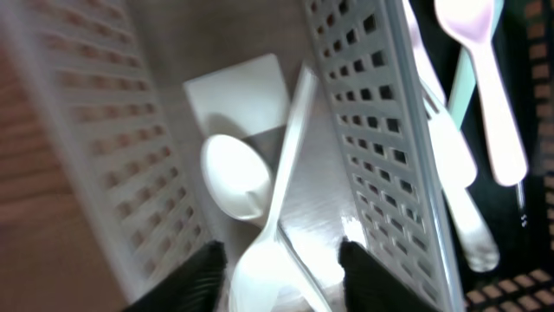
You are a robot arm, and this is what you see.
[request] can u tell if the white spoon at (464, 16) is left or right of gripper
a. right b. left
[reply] a. right
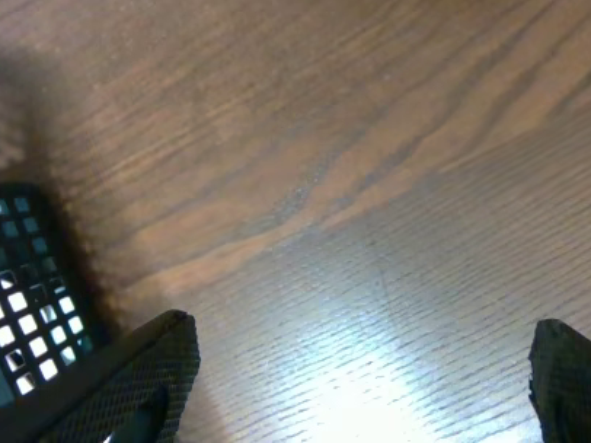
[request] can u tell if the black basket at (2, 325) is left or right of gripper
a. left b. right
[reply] a. left
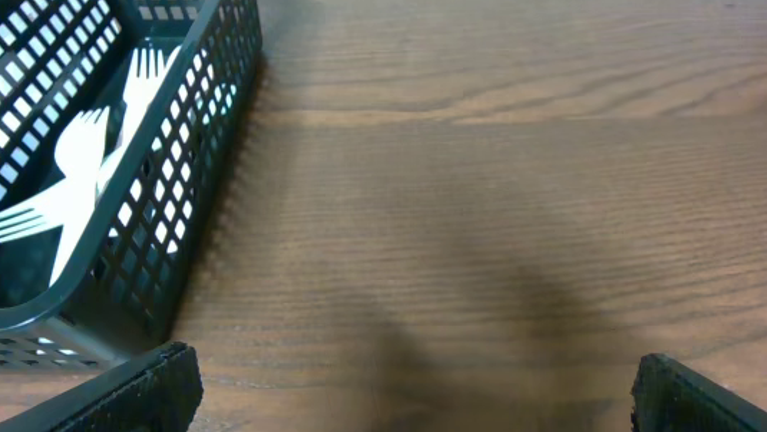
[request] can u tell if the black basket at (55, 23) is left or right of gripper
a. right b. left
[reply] b. left
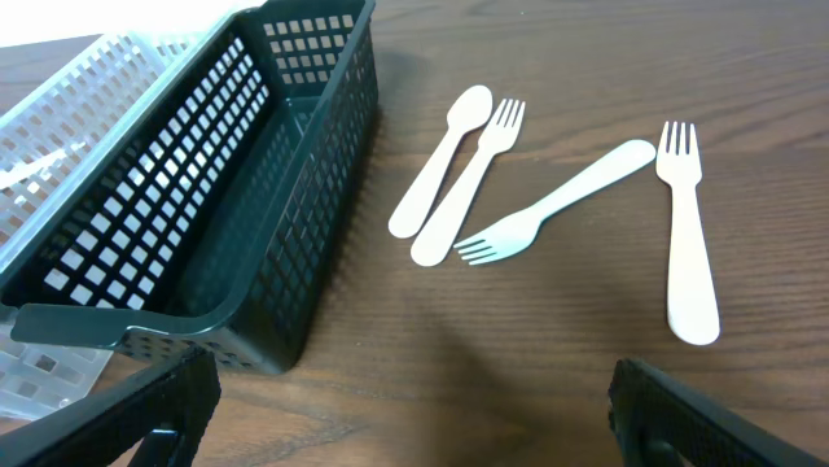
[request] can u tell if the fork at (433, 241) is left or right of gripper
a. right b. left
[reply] a. right
